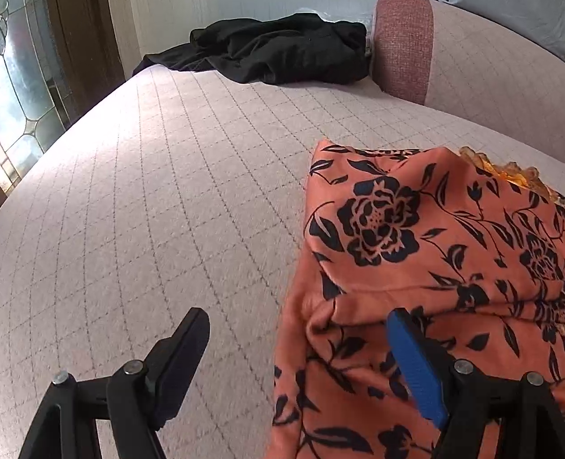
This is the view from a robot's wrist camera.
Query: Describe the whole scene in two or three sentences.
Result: An orange-red cloth with a black floral pattern lies on a pale, quilted surface that looks like a bed. A black cloth is bunched up near the far edge, and a patterned glass pane is at the upper left. Two dark gripper fingers reach in from the bottom of the picture.
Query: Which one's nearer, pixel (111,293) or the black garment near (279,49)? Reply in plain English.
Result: That's pixel (111,293).
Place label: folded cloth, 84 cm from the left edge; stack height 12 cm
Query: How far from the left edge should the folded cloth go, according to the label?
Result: The label says it should go 84 cm from the left edge.
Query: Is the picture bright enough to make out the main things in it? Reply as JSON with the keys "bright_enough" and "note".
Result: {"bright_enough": true, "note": "The scene is well lit and the main things are easy to make out."}
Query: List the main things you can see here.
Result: There is a floral cloth, a bunched black cloth, a pale quilted surface, a patterned glass pane and two gripper fingers.
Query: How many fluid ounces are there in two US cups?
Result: There are 16 US fluid ounces in two US cups.
